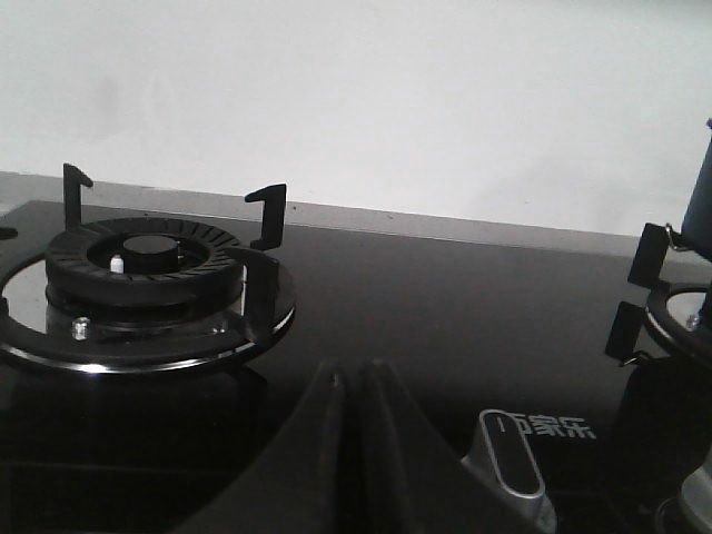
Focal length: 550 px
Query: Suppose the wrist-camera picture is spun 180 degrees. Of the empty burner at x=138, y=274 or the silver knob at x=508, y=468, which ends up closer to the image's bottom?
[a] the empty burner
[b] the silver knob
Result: [a] the empty burner
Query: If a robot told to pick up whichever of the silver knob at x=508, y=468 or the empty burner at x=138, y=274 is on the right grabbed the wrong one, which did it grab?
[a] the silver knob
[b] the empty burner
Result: [b] the empty burner
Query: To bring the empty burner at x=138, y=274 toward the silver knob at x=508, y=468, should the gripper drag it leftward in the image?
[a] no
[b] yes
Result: [a] no
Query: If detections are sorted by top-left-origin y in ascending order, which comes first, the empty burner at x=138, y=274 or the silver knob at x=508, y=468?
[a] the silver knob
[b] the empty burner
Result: [b] the empty burner
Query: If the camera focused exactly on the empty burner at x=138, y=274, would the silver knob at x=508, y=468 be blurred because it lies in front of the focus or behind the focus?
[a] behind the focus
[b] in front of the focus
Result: [b] in front of the focus
